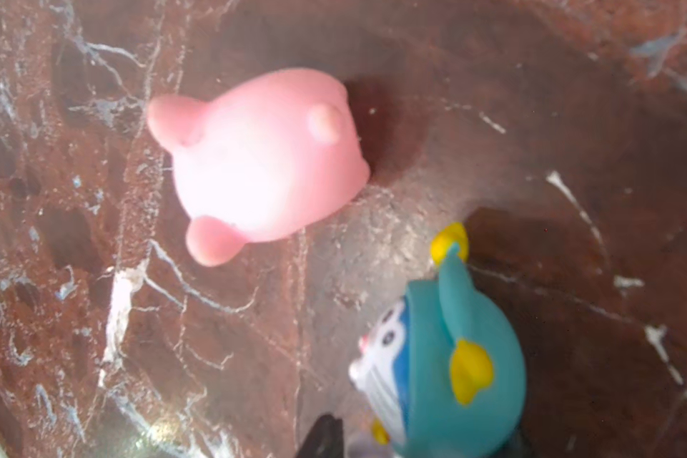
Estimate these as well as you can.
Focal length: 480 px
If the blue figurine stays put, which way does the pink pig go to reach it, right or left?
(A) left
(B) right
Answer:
(B) right
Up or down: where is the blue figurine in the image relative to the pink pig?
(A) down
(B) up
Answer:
(A) down
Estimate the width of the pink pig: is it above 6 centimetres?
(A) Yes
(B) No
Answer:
(B) No
